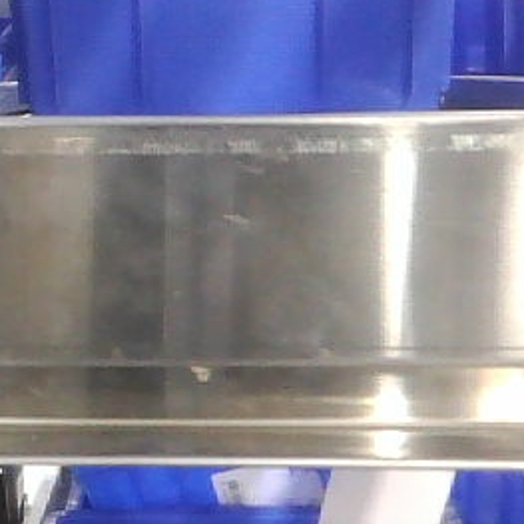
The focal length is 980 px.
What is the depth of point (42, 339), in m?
0.279
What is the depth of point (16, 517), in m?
1.244
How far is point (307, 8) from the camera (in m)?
0.742
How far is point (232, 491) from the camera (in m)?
0.935
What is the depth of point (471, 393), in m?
0.310
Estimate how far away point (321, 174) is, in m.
0.263
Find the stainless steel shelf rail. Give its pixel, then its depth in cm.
(351, 287), 27.2 cm
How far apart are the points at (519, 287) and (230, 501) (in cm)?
68.0
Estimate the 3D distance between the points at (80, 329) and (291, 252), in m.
0.063
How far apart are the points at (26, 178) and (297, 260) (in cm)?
7.8
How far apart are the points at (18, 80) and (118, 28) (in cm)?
8.9
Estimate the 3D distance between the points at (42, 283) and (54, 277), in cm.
0.4
